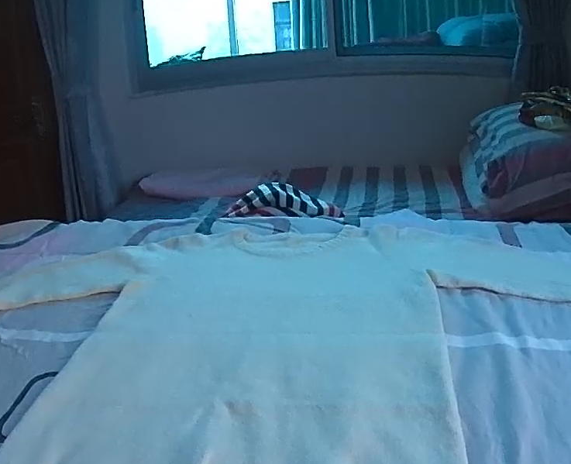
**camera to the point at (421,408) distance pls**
Around 0.421 m.

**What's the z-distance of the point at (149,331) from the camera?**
Around 0.576 m.

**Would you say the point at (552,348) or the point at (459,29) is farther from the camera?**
The point at (459,29).

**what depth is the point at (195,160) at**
Around 2.433 m.

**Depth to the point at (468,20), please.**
Around 2.220 m.

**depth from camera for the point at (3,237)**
Around 0.972 m.

